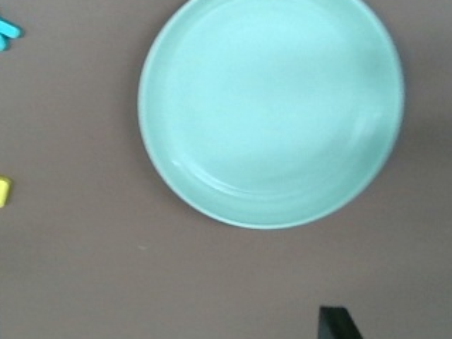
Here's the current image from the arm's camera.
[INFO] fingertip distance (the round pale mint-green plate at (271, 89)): 288 mm
